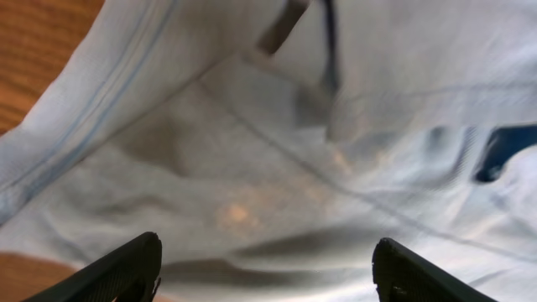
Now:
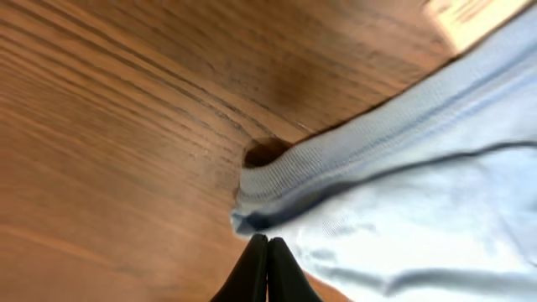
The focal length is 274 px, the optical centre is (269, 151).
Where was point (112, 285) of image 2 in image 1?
out of view
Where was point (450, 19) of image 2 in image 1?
out of view
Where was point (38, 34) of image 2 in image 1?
out of view
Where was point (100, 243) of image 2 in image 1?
out of view
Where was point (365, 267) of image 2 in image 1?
[103, 236]
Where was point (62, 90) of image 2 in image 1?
out of view
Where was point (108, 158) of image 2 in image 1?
out of view
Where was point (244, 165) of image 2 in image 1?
out of view
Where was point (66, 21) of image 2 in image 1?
out of view
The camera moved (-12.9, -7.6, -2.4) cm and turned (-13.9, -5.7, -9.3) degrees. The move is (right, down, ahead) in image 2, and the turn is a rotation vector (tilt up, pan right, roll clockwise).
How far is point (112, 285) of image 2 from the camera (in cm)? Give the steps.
In image 1: out of view, so can't triangulate
Depth by eye ~ 21.5 cm
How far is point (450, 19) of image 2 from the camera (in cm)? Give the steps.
In image 1: out of view, so can't triangulate
Depth by eye ~ 9.3 cm
